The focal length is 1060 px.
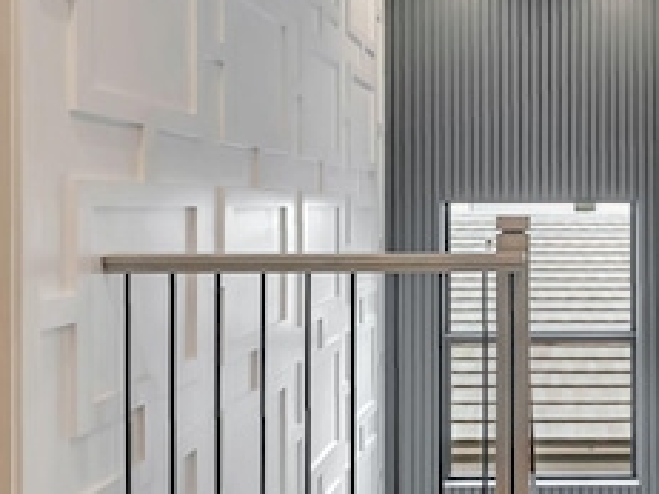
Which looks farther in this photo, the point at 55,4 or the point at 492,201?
the point at 492,201

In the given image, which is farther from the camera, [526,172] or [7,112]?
[526,172]

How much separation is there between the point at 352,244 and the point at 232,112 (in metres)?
1.88

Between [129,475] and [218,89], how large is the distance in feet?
3.68

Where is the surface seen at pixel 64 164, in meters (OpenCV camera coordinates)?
(-0.49, -0.16, 2.20)

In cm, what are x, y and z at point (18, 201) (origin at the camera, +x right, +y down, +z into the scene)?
(-53, -8, 205)

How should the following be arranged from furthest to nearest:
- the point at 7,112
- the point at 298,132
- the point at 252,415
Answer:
the point at 298,132 > the point at 252,415 > the point at 7,112

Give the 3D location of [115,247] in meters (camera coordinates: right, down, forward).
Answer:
(-0.44, 0.00, 2.41)

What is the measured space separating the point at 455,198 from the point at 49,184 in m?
4.03

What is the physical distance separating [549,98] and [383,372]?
1.78 metres

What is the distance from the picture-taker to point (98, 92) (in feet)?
7.56

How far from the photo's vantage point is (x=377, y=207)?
573 centimetres

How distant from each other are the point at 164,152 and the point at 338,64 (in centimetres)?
208

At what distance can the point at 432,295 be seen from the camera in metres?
5.90

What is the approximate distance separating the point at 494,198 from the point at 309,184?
6.76 feet

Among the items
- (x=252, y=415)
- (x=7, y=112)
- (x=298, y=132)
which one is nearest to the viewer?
(x=7, y=112)

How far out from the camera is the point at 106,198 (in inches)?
92.7

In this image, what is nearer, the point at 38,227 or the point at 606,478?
the point at 38,227

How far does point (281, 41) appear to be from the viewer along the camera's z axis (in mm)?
3688

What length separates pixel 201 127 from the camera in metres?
2.91

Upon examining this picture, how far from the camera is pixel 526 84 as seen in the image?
5889mm

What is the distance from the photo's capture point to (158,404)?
264 centimetres

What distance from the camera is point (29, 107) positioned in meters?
2.06
